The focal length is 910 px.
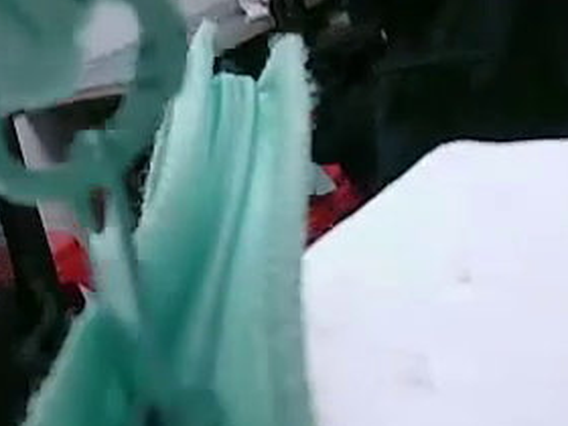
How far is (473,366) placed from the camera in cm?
50.2

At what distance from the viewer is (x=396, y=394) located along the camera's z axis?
1.635 feet

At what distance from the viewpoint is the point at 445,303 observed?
1.889 ft

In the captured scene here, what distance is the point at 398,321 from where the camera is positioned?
573 millimetres

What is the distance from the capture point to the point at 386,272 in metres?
0.644

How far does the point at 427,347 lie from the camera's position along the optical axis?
535mm
